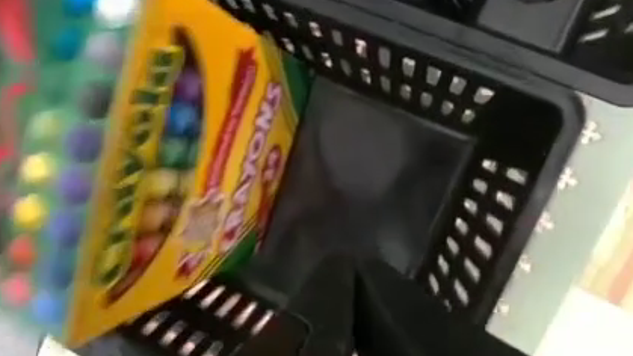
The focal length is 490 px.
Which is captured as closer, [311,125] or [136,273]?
[136,273]

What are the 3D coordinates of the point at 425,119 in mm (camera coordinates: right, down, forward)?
(37, -20, 170)

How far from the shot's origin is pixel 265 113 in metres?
0.15

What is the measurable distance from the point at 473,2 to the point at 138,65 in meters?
0.11

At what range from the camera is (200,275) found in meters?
0.14

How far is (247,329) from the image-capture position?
16.8cm

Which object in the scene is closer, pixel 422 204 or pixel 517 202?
pixel 517 202

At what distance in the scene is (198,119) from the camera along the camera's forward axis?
0.372 feet

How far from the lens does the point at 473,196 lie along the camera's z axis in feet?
0.50

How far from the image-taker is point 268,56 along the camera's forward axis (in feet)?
0.45

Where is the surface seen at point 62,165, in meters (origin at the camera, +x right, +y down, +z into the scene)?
(-0.046, -0.002, 0.088)

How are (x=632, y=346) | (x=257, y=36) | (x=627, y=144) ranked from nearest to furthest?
(x=257, y=36), (x=627, y=144), (x=632, y=346)

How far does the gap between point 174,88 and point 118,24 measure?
19mm

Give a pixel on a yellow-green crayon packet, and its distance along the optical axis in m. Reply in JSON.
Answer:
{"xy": [183, 172], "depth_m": 0.115}

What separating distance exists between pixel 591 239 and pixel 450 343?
0.12 metres

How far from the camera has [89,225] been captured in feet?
0.30

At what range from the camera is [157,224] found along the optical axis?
11.2cm
